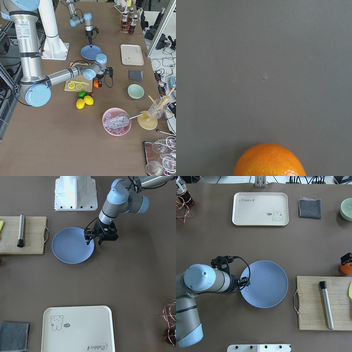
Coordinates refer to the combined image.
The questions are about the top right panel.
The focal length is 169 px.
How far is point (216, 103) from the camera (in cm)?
19.7
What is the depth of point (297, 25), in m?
0.190
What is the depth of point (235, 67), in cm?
19.5
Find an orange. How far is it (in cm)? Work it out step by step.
Location: (268, 161)
Edges: (238, 159), (298, 159)
Apparent size = 298 − 238 = 60 px
Physical size ≈ 5.9 cm
Distance = focal length × physical size / apparent size = 169 × 5.9 / 60 = 16.6 cm
